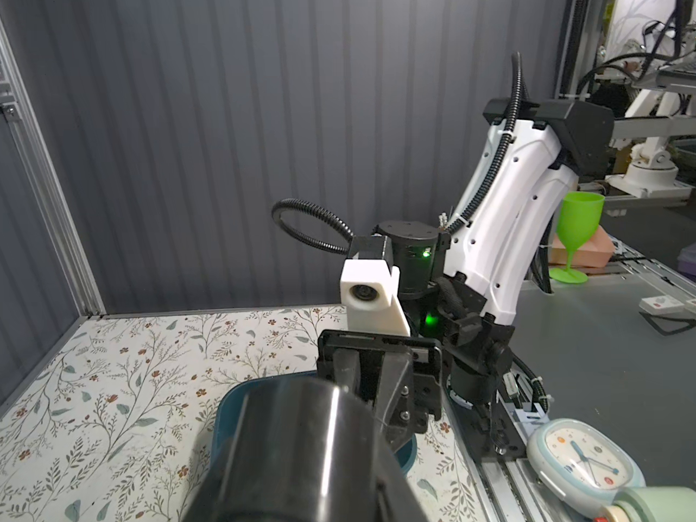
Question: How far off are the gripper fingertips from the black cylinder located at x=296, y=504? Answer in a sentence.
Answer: Measured from the fingertips, the black cylinder located at x=296, y=504 is 40 mm away.

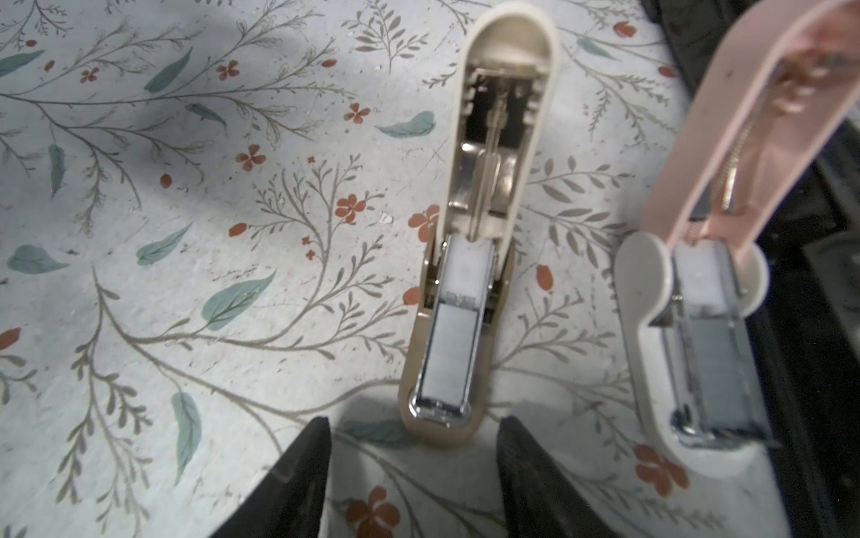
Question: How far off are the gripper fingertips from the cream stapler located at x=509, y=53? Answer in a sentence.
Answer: Measured from the fingertips, the cream stapler located at x=509, y=53 is 99 mm away.

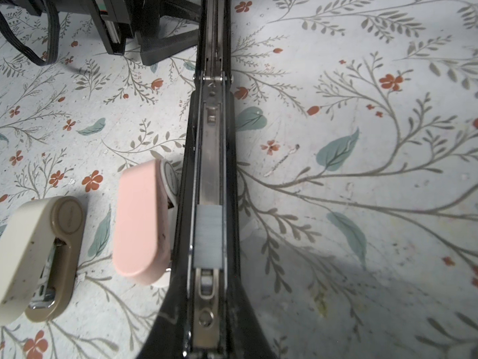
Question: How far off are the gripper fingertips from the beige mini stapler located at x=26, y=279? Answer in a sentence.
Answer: Measured from the fingertips, the beige mini stapler located at x=26, y=279 is 94 mm away.

